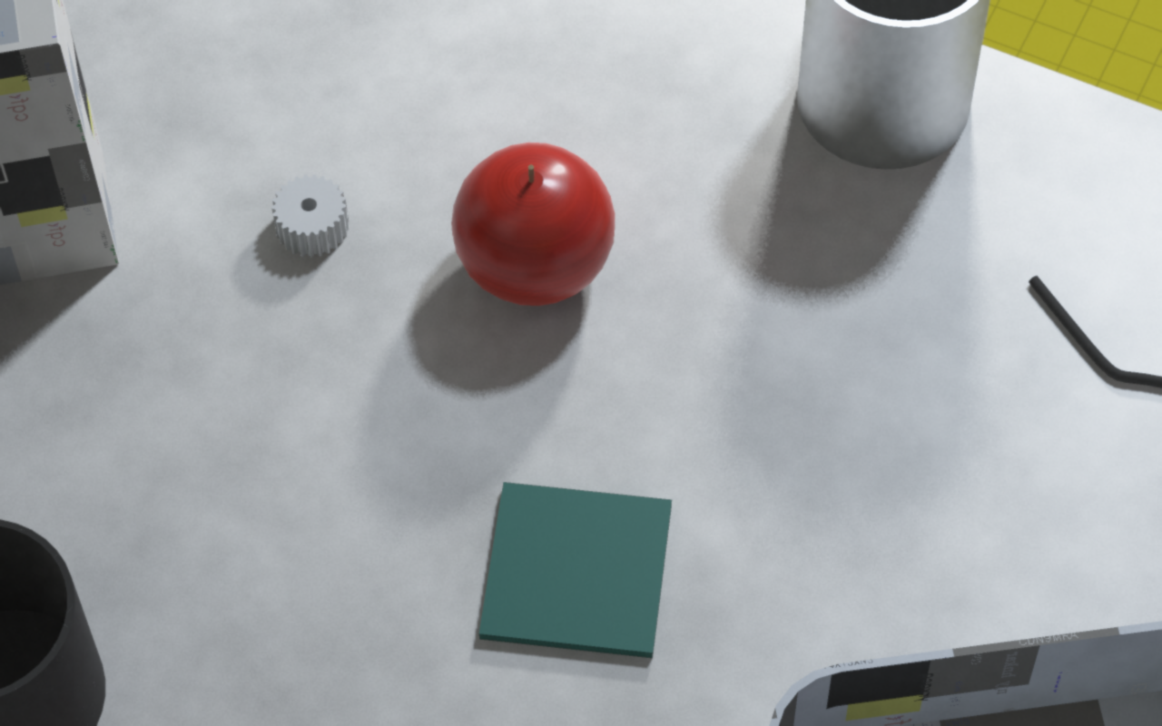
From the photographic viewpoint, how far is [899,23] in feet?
4.106

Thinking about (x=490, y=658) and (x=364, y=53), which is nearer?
(x=490, y=658)

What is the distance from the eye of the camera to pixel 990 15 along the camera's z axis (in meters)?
2.301

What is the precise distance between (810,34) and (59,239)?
0.355m

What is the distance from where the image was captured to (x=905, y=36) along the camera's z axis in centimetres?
125.7

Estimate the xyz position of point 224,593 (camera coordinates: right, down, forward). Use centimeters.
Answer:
(-15.4, 9.9, 122.8)

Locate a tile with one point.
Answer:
(576,570)

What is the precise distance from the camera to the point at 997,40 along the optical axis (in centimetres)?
228.7

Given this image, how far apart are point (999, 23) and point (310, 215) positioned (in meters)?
1.110

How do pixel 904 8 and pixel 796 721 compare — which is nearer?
pixel 796 721

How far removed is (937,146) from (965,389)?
0.423 feet

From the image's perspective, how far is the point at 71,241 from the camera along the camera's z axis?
129.5 cm

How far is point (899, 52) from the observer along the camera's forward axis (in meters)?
1.266

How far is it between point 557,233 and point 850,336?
14.6cm

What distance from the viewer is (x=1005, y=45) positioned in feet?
7.495

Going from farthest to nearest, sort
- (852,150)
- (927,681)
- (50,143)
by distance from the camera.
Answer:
1. (852,150)
2. (50,143)
3. (927,681)

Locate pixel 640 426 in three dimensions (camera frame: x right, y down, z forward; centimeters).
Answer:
(2.7, 2.8, 127.0)

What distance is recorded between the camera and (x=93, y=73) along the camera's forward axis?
137.7 cm
